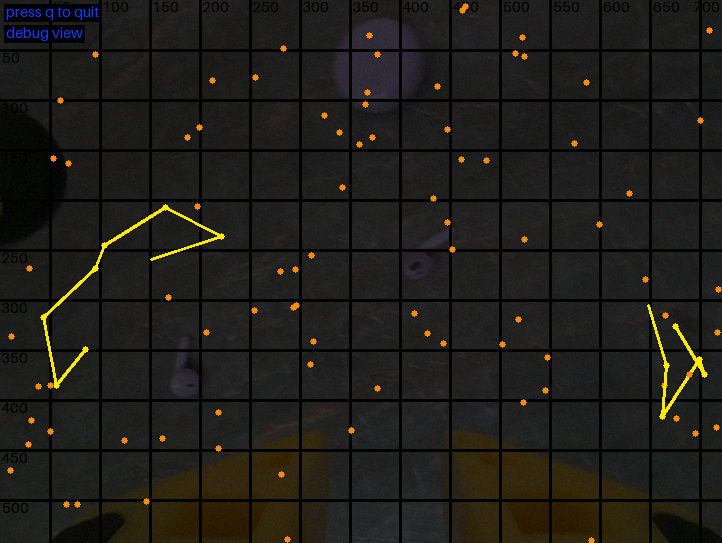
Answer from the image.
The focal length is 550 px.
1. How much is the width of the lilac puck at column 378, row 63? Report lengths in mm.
50 millimeters
